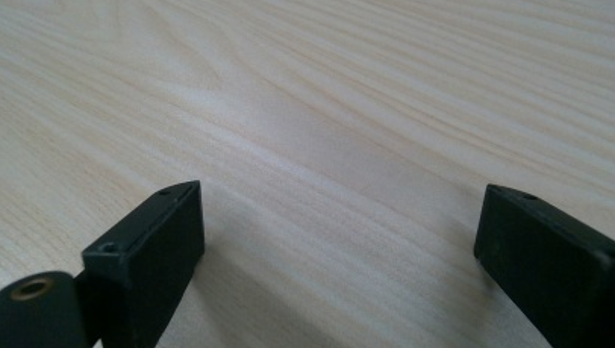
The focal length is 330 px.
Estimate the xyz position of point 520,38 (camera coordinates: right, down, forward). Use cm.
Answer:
(9.5, -6.0, 14.6)

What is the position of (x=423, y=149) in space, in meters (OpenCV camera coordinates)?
(0.042, -0.009, 0.119)

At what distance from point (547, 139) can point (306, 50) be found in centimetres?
10.0

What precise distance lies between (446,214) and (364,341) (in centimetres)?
4.8

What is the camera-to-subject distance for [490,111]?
127 mm

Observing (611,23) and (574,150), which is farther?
(611,23)

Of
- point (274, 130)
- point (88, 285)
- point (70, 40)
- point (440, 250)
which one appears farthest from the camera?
point (70, 40)

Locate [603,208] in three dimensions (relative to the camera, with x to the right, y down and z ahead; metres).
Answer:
(0.098, 0.011, 0.108)

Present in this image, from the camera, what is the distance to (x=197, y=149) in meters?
0.119

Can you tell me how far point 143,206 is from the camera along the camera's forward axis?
0.070 m

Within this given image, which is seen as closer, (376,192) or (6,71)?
(376,192)

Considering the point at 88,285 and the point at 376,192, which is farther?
the point at 376,192

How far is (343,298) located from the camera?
96 mm

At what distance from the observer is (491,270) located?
87 mm

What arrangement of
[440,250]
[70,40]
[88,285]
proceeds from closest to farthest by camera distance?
[88,285], [440,250], [70,40]

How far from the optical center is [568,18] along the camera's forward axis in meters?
0.151

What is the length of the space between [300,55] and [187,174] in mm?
70

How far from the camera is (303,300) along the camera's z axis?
9.5cm

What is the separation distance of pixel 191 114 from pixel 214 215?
44mm

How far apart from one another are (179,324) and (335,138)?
7.8 cm

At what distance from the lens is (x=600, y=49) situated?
0.142 m

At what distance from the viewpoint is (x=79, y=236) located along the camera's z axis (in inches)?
4.09
